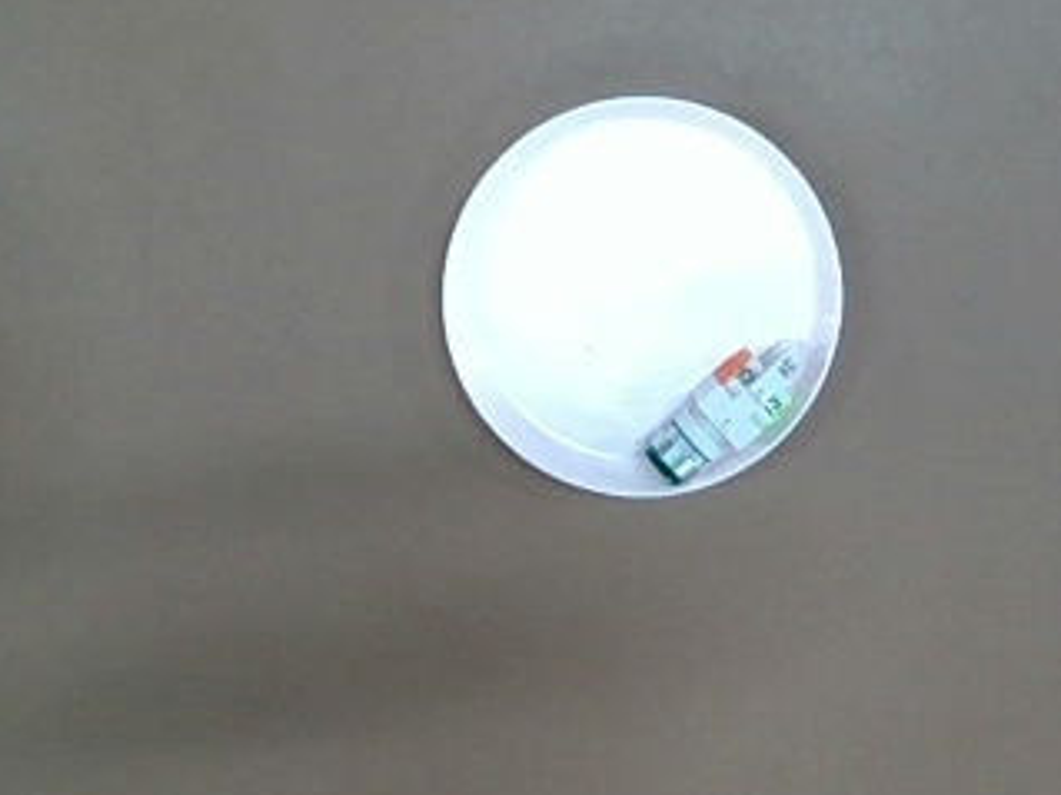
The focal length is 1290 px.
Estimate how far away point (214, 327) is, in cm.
61.3
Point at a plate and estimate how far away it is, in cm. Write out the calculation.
Position in the image: (646, 237)
Endpoints: (641, 98), (641, 497)
Apparent size = 497 − 98 = 399 px
Physical size ≈ 18.4 cm
Depth = focal length × physical size ÷ apparent size = 1290 × 18.4 ÷ 399 = 59.5 cm
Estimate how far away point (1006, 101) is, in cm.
59.7
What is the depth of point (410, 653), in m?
0.64
